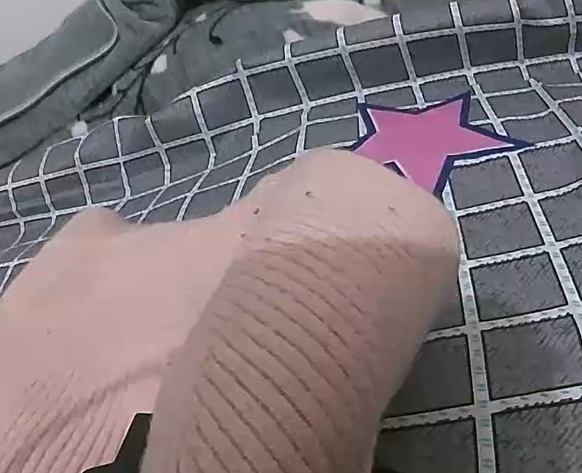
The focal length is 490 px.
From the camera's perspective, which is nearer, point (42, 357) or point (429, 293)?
point (429, 293)

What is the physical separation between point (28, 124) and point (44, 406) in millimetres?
416

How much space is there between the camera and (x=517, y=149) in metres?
0.253

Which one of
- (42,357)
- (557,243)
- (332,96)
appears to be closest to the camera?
(42,357)

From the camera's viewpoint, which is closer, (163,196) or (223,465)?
(223,465)

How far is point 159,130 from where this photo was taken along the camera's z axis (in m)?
0.389

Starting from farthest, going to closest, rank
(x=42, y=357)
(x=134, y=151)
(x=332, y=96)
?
1. (x=134, y=151)
2. (x=332, y=96)
3. (x=42, y=357)

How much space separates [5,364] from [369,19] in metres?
0.332

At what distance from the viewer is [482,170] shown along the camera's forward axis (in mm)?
251

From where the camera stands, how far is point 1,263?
38.0 centimetres

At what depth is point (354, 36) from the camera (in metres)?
0.336

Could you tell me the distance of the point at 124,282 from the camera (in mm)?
189

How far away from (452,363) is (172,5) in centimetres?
40.4

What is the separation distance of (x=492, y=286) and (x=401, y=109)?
0.176m

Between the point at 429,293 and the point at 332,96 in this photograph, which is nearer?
the point at 429,293

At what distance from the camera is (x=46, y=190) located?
0.417 m

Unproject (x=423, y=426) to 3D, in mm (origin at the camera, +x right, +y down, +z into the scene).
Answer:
(45, 61, 148)

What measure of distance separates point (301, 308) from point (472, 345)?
0.105m

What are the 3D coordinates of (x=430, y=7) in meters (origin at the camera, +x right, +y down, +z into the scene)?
(0.103, -0.169, 0.318)

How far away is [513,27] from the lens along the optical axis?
29.5cm

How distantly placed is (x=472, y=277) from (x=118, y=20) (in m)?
0.399

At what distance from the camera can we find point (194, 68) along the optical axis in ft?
1.278

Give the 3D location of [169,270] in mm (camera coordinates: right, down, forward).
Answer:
(-47, 13, 185)
